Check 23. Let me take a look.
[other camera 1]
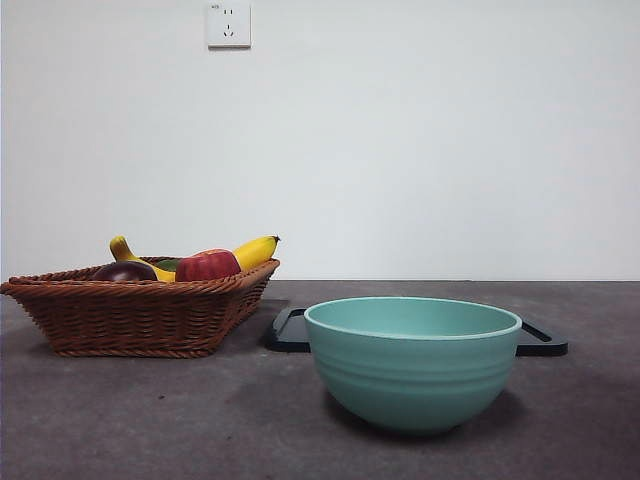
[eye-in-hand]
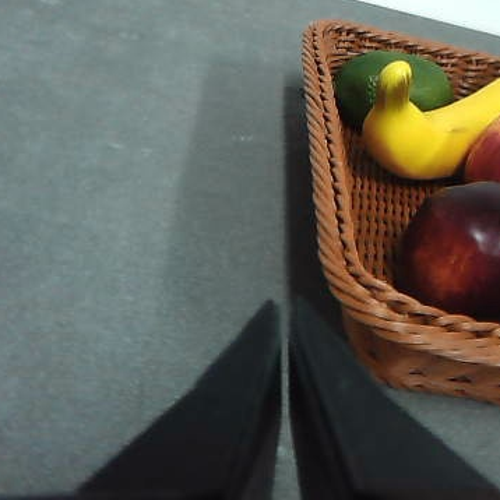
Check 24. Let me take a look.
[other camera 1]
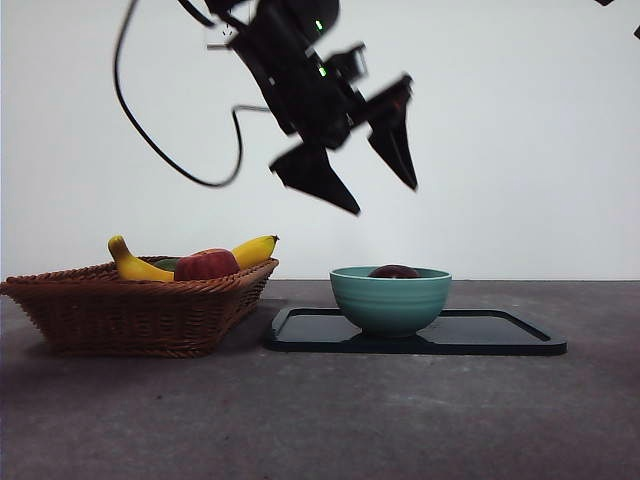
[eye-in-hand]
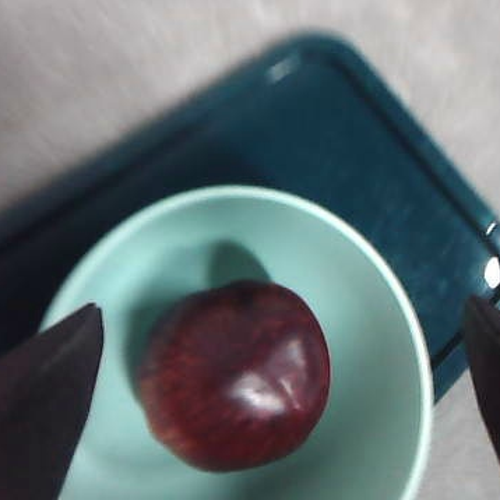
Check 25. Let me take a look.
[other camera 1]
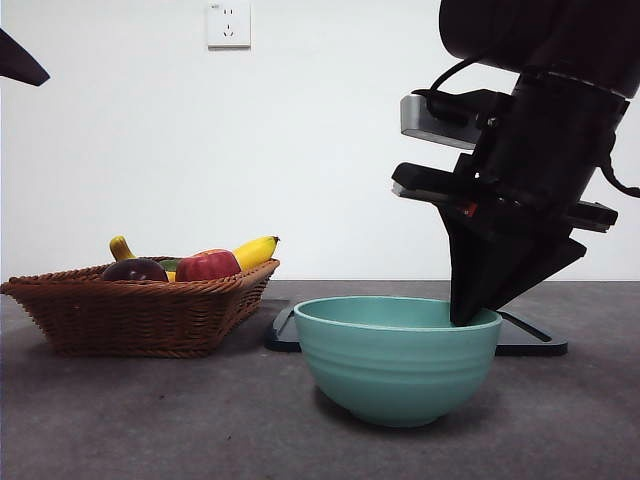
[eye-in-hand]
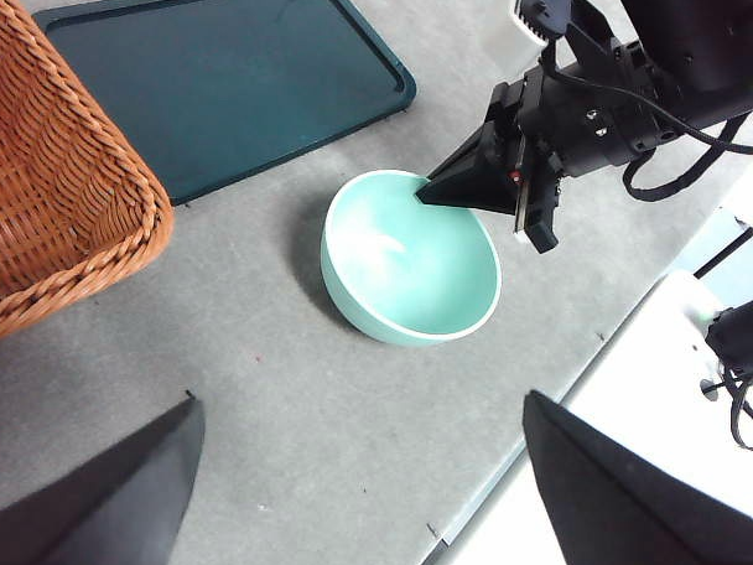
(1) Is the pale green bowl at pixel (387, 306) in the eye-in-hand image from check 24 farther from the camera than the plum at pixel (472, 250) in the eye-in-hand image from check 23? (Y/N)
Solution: N
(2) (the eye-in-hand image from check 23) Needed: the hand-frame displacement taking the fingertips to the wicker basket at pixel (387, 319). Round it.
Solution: right 0.03 metres, down 0.05 metres, forward 0.08 metres
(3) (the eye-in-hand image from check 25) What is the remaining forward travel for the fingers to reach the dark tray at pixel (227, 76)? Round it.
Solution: 0.34 metres
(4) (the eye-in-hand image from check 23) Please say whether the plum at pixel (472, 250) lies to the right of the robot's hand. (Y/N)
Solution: Y
